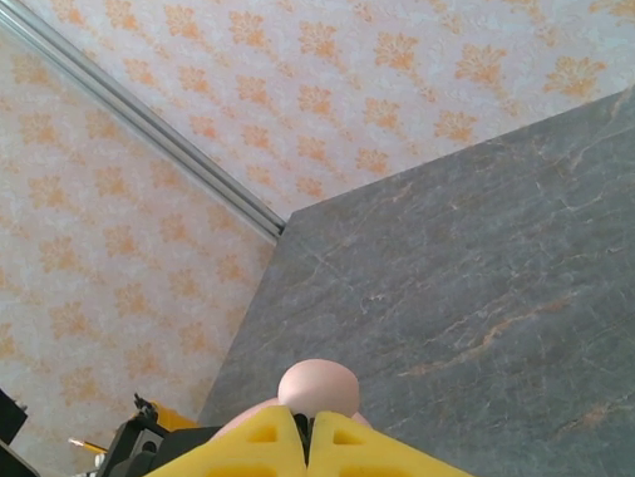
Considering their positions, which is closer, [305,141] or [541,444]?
[541,444]

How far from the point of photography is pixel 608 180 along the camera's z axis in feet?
1.477

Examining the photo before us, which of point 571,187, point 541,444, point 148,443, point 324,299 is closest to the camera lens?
point 148,443

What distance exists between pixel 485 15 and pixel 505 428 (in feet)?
1.282

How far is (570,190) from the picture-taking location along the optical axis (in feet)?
1.560

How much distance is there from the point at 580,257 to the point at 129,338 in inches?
24.59

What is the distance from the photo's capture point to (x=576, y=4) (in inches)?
18.08

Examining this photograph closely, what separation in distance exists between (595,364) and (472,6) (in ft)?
1.164

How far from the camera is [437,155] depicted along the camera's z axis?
670mm

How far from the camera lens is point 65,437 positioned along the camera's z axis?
0.663 m

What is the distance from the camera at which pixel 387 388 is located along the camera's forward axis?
1.601 feet

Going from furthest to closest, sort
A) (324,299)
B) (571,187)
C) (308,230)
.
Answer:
(308,230)
(324,299)
(571,187)

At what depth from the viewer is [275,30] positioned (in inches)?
23.68

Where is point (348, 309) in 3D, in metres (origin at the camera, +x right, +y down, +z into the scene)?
(0.038, 0.089, 0.611)

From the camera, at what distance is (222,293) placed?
86.8 cm

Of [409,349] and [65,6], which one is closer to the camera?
[409,349]

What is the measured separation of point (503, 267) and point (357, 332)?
0.607ft

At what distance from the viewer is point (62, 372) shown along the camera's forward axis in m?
0.676

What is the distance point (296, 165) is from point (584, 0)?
0.452 meters

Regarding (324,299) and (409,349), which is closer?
(409,349)

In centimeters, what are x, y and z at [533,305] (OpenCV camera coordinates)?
(18.8, 5.9, 42.6)

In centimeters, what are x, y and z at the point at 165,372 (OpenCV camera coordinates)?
(-24.3, 21.3, 77.1)

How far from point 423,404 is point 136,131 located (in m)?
0.637
